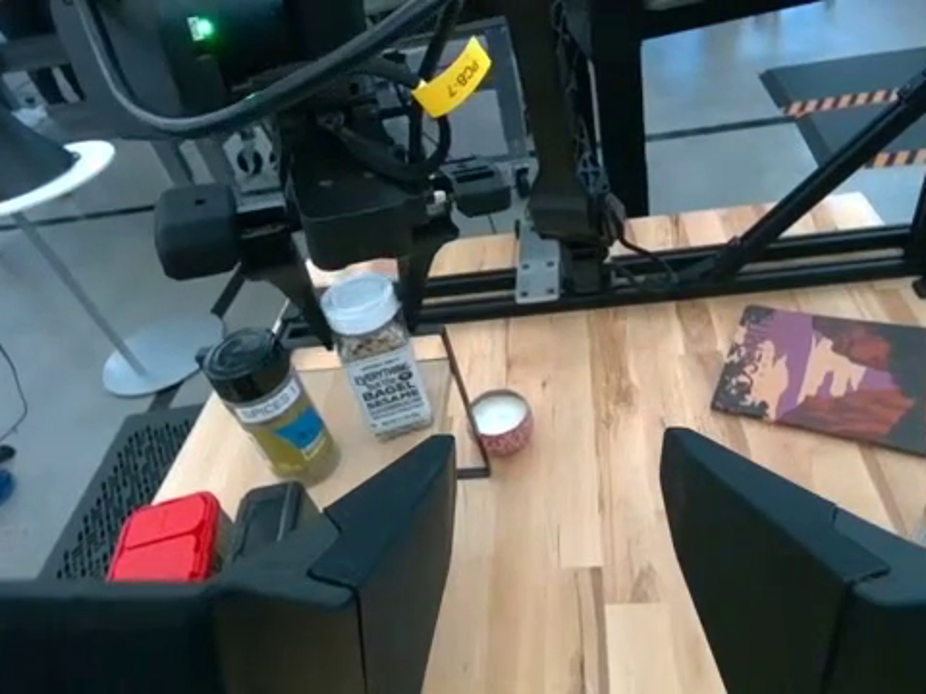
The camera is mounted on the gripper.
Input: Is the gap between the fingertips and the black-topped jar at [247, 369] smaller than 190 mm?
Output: No.
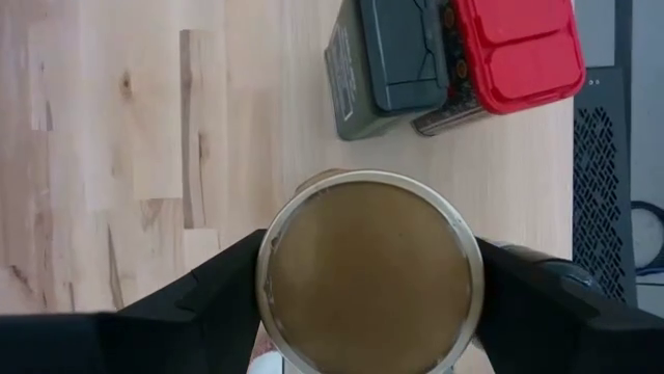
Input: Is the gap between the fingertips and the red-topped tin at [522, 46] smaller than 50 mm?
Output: No.
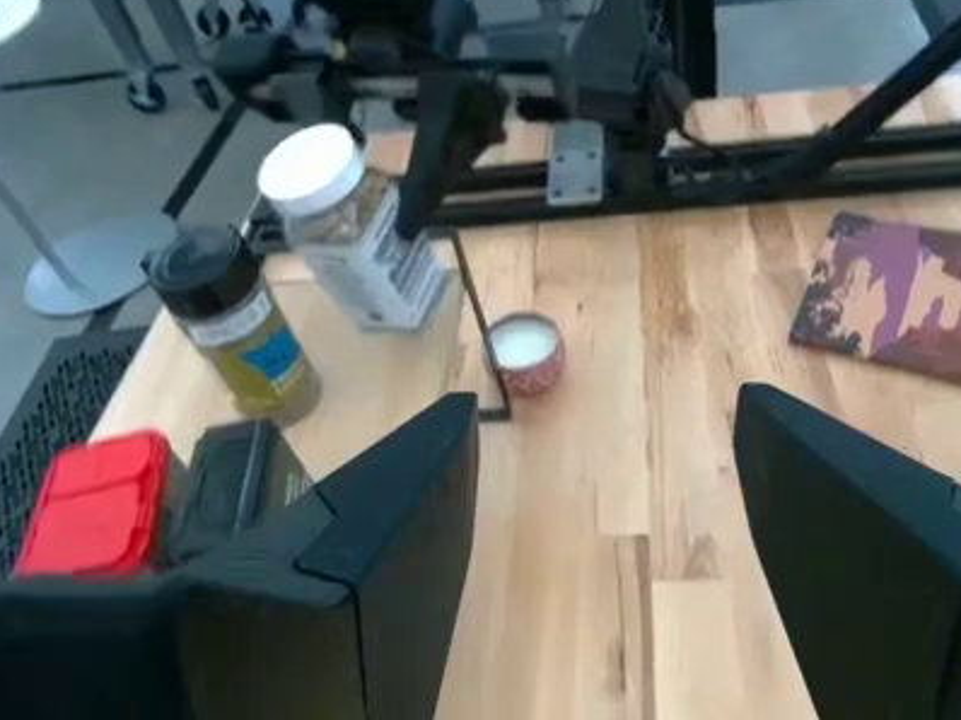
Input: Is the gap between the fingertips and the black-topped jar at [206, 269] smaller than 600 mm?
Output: Yes.
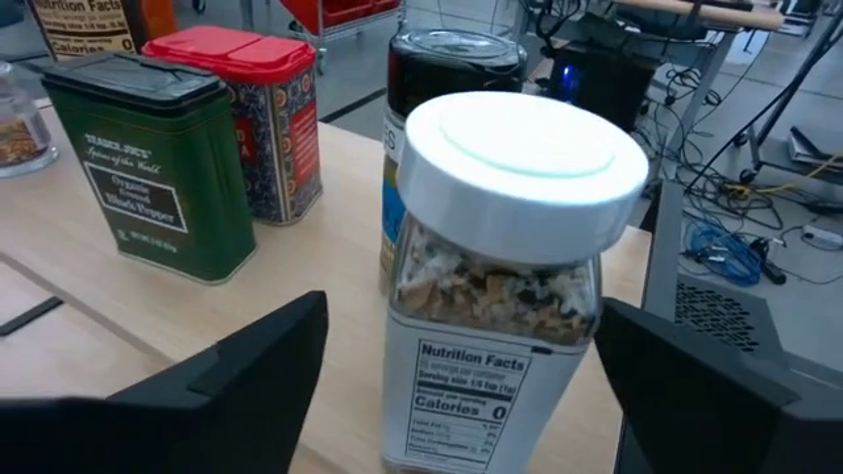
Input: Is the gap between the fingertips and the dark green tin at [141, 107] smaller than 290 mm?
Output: Yes.
